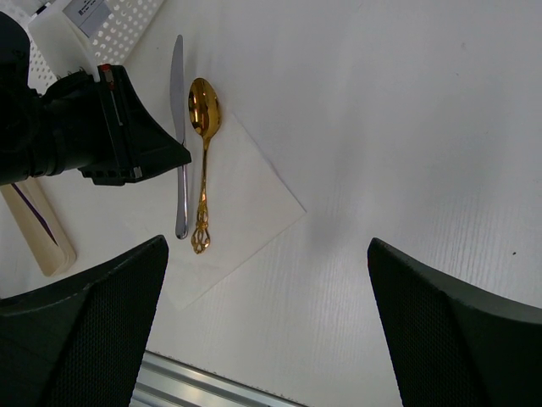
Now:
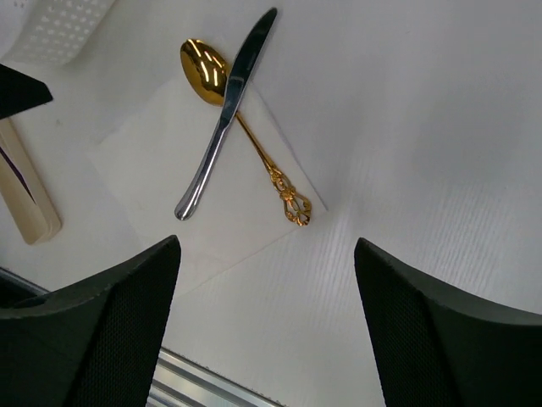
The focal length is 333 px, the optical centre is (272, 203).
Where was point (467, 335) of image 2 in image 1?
on the gripper
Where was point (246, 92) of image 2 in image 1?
[231, 125]
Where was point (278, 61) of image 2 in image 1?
[254, 99]
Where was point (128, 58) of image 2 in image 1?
hidden
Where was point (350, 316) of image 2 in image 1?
[335, 302]
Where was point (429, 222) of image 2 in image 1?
[389, 211]
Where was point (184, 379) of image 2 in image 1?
[193, 388]
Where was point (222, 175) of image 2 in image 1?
[216, 195]
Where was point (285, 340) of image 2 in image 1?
[282, 333]
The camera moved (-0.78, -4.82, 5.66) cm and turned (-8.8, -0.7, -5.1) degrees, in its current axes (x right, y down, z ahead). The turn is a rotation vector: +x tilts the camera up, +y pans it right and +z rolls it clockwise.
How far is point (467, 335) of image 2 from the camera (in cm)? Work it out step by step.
In image 1: it moves with the camera, so can't triangulate
Estimated depth ≈ 6.4 cm
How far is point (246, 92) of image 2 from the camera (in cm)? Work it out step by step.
In image 1: (231, 125)
Lens distortion: small
Without the rotation = (231, 125) rotated by (8.8, 0.7, 5.1) degrees = (243, 65)
Parallax in y = 65 - 92 = -27 px
Pixels from centre = 65 - 203 = -138 px
Depth = (focal length × move down - pixels from centre × move ahead) / parallax = (333 × (-4.82) - (-138) × 5.66) / (-27) = (-1605.06 - (-781.08)) / (-27) = -823.98 / (-27) = 30.5 cm
